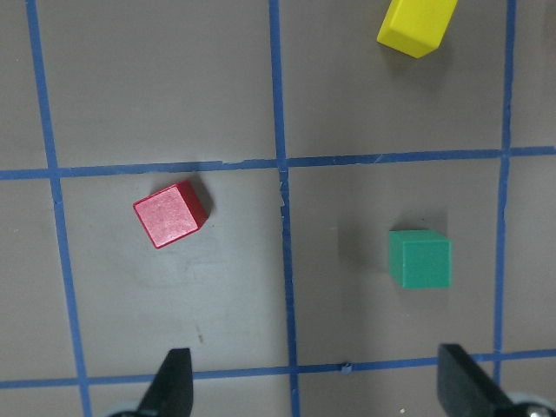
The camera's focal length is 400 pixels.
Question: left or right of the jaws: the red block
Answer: left

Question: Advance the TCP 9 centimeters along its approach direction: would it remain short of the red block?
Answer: yep

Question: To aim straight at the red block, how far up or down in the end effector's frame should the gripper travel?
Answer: 3.2 centimeters up

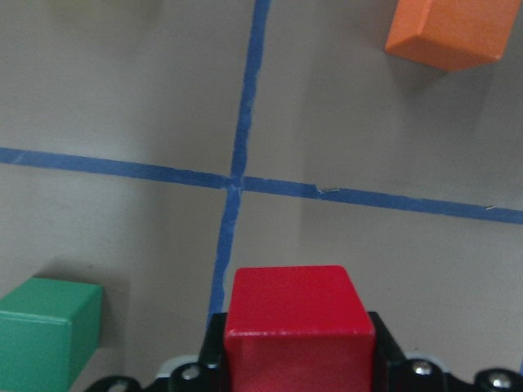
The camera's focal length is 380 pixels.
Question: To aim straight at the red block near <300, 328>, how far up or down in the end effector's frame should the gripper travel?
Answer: 1.9 centimeters up

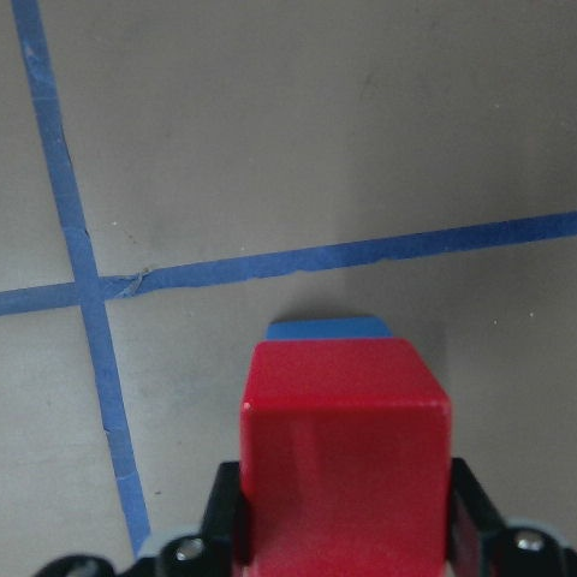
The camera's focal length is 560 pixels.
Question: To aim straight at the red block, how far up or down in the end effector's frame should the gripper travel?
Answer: 3.1 centimeters up

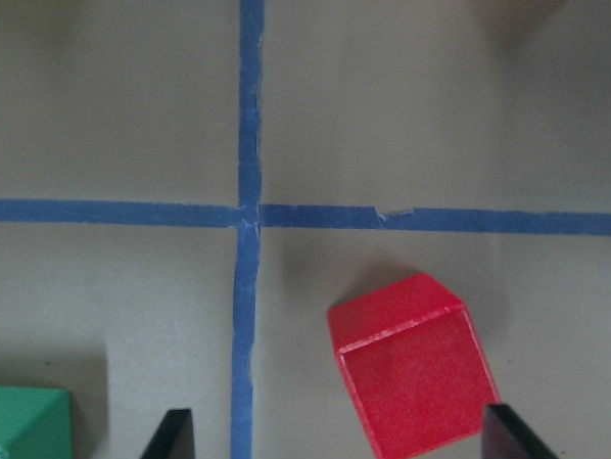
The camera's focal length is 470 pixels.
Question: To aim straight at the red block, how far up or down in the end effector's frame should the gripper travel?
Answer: 2.2 centimeters up

